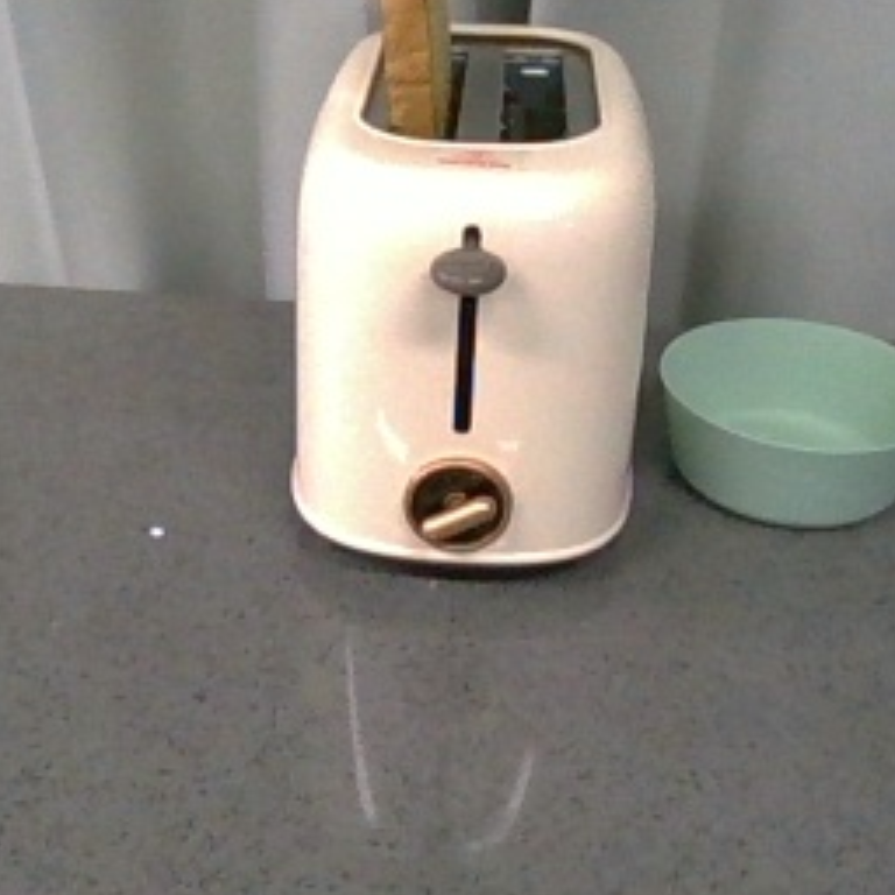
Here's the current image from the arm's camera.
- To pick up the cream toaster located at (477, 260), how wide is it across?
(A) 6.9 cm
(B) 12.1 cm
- B
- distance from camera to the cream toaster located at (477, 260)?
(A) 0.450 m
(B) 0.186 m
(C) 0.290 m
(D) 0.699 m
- A
